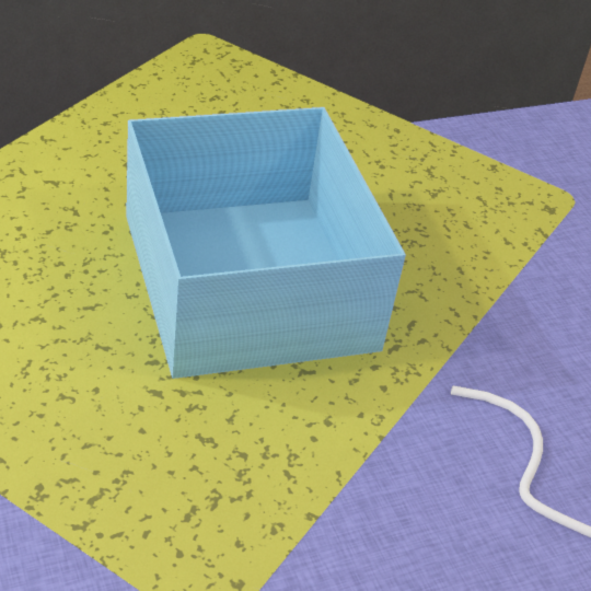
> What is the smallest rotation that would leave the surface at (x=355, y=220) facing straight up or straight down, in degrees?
90°
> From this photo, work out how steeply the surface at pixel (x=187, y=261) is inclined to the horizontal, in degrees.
0°
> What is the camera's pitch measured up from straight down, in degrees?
48°
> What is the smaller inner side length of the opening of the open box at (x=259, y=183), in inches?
6.1 inches
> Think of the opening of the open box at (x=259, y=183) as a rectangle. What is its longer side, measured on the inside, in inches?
7.2 inches
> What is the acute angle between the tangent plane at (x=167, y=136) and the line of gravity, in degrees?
0°
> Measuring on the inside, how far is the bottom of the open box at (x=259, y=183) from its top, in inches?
3.6 inches
